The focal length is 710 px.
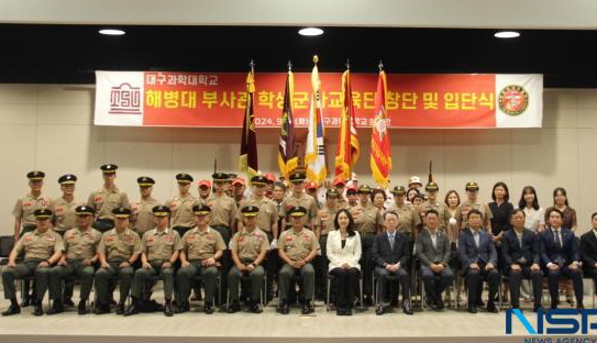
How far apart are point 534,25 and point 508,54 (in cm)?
432

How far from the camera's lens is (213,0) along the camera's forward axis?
6.75 metres

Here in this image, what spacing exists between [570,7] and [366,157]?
16.9 ft

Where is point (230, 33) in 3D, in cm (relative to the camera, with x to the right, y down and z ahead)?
(-96, -195, 1007)

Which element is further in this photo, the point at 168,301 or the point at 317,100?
the point at 317,100

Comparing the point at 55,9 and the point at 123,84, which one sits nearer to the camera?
the point at 55,9

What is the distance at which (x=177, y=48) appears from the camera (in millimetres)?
10872

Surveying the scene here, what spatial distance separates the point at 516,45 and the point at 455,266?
3914 millimetres

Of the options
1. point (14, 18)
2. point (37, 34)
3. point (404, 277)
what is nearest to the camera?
point (14, 18)

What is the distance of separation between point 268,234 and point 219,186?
0.85m

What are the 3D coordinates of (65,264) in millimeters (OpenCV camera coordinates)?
(-2630, 1048, 8097)

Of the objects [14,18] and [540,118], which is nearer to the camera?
[14,18]

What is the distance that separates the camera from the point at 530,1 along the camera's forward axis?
6.70 metres

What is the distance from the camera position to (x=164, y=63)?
1106 cm

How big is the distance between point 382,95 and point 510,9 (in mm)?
3944

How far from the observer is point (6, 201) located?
1131 cm

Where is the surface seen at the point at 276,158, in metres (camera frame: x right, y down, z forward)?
(-0.35, -0.20, 11.48)

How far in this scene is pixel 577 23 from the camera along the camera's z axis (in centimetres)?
666

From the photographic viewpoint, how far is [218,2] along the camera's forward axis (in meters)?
6.75

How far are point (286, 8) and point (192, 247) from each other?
9.81 feet

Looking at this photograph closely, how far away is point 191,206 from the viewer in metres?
8.76

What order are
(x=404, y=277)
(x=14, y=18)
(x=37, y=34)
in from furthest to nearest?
(x=37, y=34) > (x=404, y=277) > (x=14, y=18)

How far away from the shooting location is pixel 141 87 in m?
10.8
